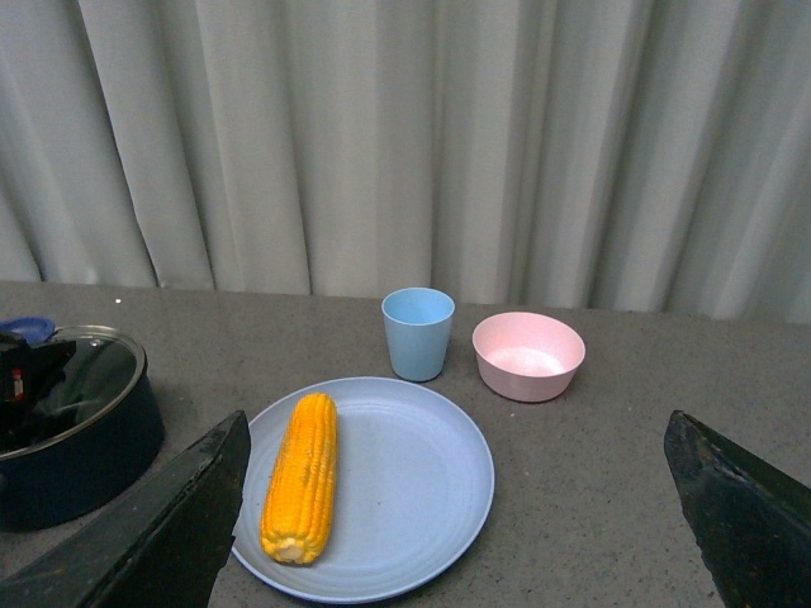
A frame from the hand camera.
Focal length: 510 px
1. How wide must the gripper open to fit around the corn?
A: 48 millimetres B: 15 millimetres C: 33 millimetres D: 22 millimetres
A
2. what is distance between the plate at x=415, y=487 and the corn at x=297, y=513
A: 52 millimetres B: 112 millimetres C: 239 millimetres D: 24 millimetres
B
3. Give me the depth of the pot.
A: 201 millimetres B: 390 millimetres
B
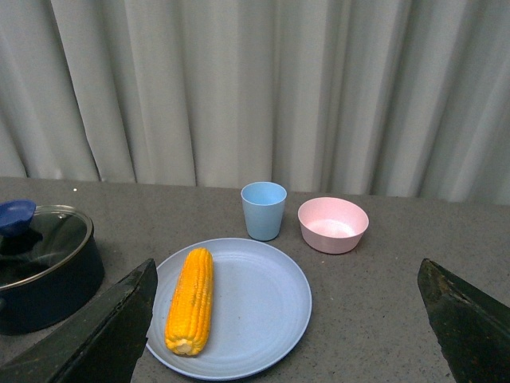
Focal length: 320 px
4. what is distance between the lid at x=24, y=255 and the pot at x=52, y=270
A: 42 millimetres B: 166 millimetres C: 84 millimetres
B
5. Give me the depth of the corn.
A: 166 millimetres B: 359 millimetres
B
